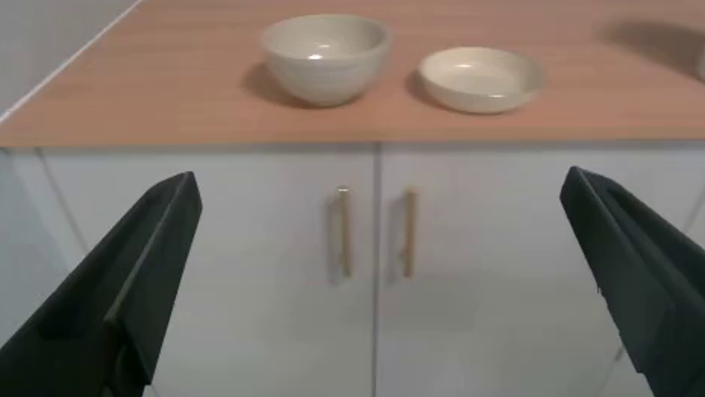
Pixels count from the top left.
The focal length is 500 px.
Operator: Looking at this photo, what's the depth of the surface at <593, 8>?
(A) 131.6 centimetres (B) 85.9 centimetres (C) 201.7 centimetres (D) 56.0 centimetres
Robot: (B) 85.9 centimetres
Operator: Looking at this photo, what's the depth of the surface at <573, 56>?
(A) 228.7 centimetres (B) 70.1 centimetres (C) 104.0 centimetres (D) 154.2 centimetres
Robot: (B) 70.1 centimetres
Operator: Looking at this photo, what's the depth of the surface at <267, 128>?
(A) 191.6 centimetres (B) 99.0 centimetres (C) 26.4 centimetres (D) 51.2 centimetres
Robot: (D) 51.2 centimetres
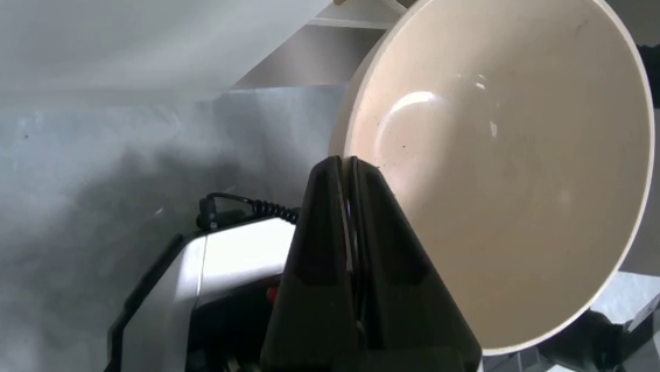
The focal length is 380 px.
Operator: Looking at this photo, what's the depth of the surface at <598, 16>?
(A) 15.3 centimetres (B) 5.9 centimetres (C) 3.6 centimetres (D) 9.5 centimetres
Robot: (A) 15.3 centimetres
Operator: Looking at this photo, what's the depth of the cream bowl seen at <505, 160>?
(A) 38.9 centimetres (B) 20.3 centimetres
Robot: (B) 20.3 centimetres
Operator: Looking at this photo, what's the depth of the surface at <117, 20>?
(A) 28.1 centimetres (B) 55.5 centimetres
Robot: (A) 28.1 centimetres
